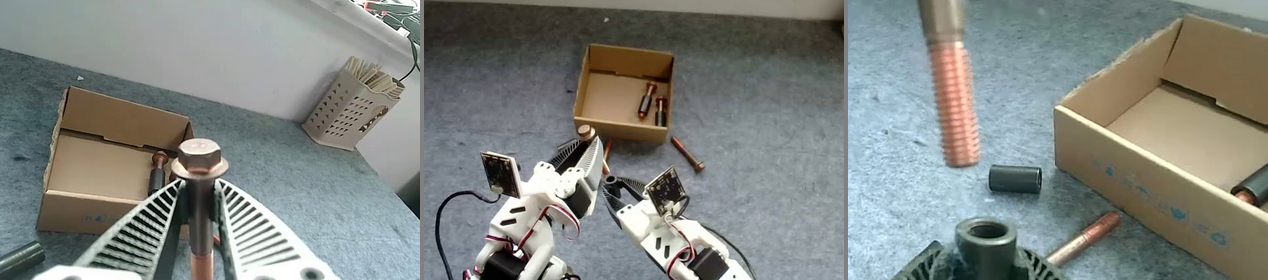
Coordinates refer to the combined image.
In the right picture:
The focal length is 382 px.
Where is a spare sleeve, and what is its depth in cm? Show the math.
Position in the image: (1016, 179)
Opposite edges: (989, 177), (1041, 181)
Apparent size = sqrt((1041 - 989)^2 + (181 - 177)^2) = 52 px
Real size: about 3.5 cm
Depth = focal length * real size / apparent size = 382 * 3.5 / 52 = 25.7 cm
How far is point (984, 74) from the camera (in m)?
0.371
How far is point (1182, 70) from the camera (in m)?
0.305
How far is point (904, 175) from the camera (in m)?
0.288
